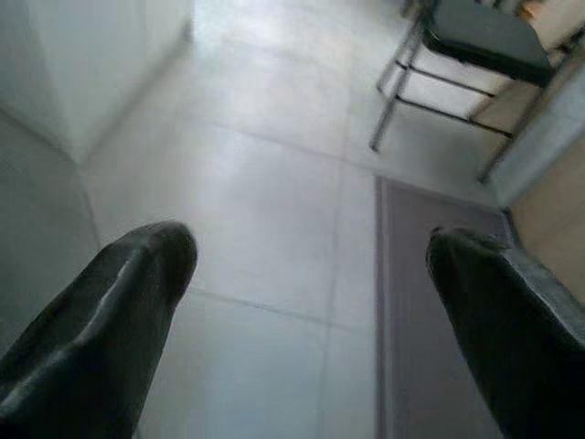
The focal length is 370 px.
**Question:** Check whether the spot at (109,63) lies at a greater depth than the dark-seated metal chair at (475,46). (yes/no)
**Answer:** no

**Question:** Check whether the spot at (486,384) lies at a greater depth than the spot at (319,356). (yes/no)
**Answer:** no

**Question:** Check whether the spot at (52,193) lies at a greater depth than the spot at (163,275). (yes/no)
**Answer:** yes

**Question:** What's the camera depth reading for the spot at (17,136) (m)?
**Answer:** 0.844

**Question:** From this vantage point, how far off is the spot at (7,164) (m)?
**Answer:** 0.844

